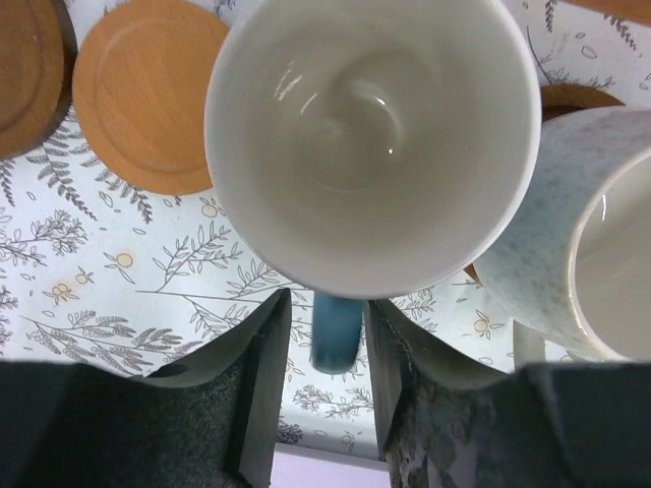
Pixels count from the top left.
Which is closest to the camera between the point at (42, 105) and the point at (265, 401)?
the point at (265, 401)
Find the distance between the point at (599, 35) and the camera.
approximately 189 mm
What depth would a depth sensor at the camera report for the point at (236, 72)?
approximately 93 mm
Kindly provide the distance between the point at (69, 28) and the point at (258, 429).
approximately 200 mm
